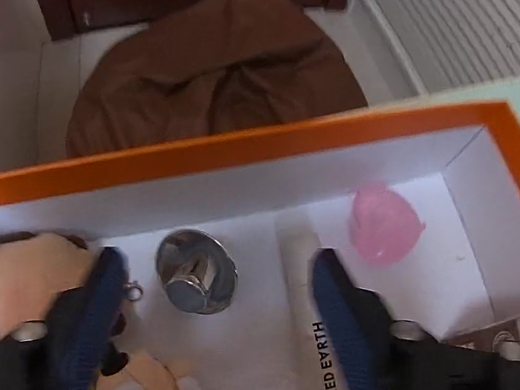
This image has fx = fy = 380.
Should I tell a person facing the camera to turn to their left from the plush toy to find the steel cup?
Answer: yes
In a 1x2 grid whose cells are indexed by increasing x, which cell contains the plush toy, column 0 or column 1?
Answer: column 0
